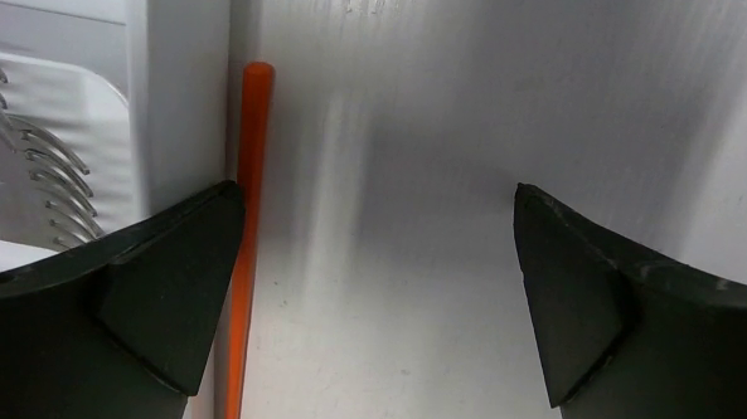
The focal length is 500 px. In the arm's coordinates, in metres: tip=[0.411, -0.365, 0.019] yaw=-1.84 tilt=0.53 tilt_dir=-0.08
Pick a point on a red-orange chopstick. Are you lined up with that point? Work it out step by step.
Red-orange chopstick: pixel (258, 76)
Going straight down, the gripper lands at: (377, 188)
Offset right in the image ≈ -0.033 m
Offset up in the image ≈ 0.036 m
Image right, in the arm's axes = (cos(yaw), sin(yaw)) = (cos(-1.84), sin(-1.84)) = (-0.266, -0.964)
Image up, in the arm's axes = (-sin(yaw), cos(yaw)) = (0.964, -0.266)
Move = offset right × image right + offset up × image up = -0.033 × (-0.266, -0.964) + 0.036 × (0.964, -0.266) = (0.043, 0.022) m
Goal = tip + move = (0.411, -0.365) + (0.043, 0.022) = (0.454, -0.343) m
Length of the move = √(0.043² + 0.022²) = 0.048 m
Lined up (within 0.02 m)? 0.048 ≥ 0.02, so no
